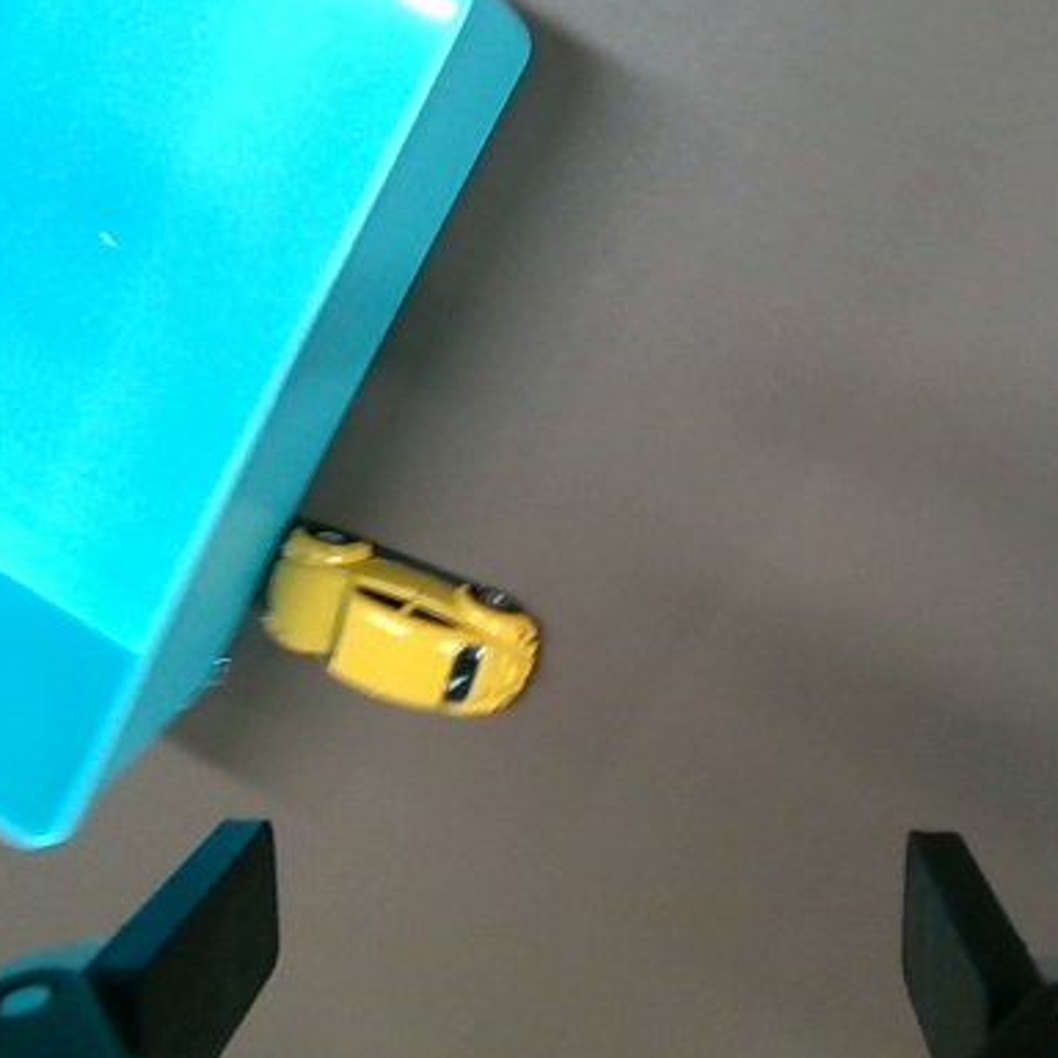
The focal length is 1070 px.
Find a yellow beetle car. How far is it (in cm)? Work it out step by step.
Position in the image: (406, 632)
Opposite edges: (269, 581), (529, 680)
Size in the image = sqrt((529 - 269)**2 + (680 - 581)**2) = 278 px
Physical size ~ 10.7 cm
Distance = focal length * physical size / size in the image = 1070 * 10.7 / 278 = 41.2 cm
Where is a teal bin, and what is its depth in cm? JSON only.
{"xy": [75, 230], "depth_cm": 40.7}
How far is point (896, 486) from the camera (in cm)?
39.1
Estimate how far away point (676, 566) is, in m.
0.411
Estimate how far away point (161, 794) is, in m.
0.471
